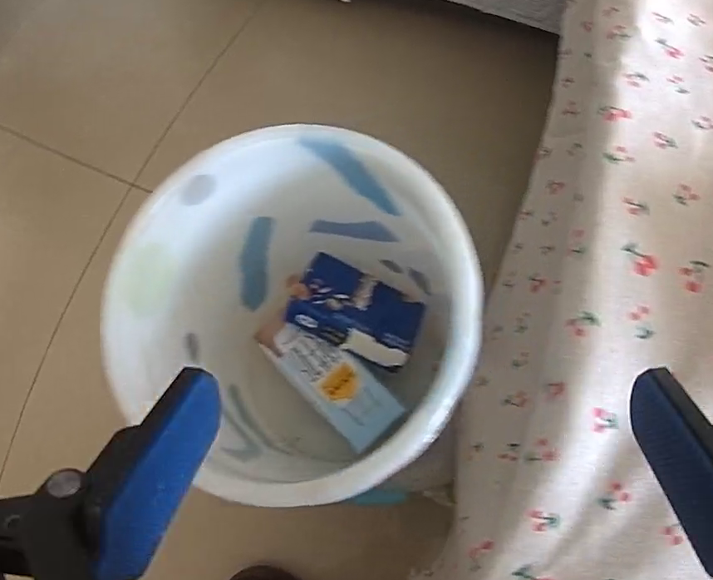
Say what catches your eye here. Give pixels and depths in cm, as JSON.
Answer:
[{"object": "white bin", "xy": [288, 317], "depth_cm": 35.5}]

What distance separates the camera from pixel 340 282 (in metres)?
0.365

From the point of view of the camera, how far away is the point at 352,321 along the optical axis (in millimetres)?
345

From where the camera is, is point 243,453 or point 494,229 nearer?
point 243,453

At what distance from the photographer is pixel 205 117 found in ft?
2.150

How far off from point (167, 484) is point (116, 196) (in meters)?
0.635

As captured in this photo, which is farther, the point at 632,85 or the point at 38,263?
the point at 38,263

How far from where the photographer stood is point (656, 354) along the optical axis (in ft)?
0.635

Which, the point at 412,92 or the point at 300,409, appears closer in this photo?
the point at 300,409

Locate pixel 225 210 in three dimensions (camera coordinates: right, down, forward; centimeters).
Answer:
(-7.9, -4.5, 29.6)

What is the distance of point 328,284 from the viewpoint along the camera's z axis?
1.186ft

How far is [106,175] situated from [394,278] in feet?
1.595

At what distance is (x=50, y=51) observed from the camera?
2.508 feet

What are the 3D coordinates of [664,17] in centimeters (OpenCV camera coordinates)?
(19.6, -17.3, 25.2)

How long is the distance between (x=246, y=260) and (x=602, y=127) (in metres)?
0.244

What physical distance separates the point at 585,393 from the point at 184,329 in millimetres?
232

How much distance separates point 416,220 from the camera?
259mm

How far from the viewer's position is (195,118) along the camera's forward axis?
657 mm
